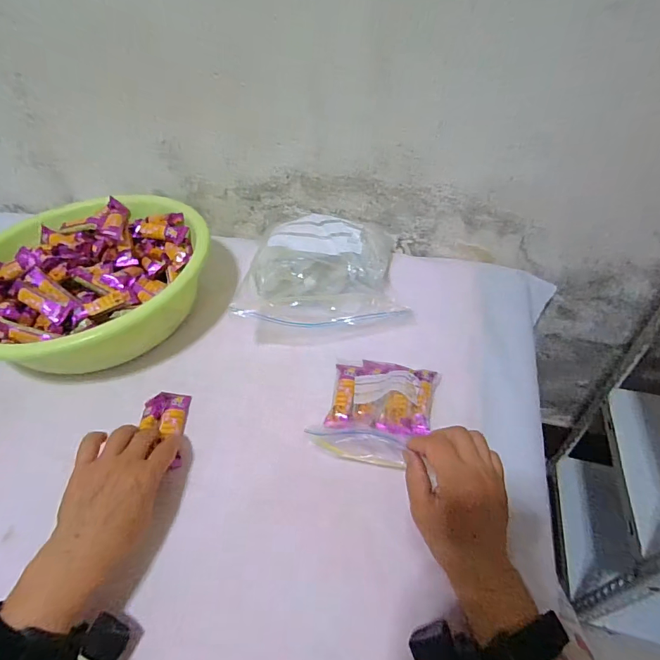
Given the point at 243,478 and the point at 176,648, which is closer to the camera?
the point at 176,648

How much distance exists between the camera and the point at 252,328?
56.6cm

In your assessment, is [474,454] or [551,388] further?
[551,388]

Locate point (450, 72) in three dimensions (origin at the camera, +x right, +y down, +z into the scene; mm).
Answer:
(151, -321, 499)

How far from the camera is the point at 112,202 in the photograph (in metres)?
0.641

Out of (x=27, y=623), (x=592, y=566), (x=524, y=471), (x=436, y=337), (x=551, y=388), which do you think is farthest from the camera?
(x=551, y=388)

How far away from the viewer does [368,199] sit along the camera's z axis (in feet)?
2.115

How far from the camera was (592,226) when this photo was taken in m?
0.586

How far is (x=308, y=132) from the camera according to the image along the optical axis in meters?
0.610

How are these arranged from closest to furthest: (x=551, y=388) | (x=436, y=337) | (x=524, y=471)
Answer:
(x=524, y=471) → (x=436, y=337) → (x=551, y=388)

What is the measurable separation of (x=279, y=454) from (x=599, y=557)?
0.653 meters

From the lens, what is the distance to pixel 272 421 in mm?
489

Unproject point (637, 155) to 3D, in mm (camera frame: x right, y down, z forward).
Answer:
(397, -226, 515)

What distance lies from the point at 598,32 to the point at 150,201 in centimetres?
63.9

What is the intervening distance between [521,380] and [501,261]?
233mm

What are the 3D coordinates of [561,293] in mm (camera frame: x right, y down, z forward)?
(379, -61, 655)

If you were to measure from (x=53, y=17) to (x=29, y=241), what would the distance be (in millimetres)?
365

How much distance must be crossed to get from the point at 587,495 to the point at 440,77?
77.4 centimetres

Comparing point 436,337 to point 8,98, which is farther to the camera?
point 8,98

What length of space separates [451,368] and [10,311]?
556 mm

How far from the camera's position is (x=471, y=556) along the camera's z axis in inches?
12.10

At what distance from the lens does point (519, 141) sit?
20.58 inches

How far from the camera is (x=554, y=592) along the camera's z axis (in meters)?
0.356
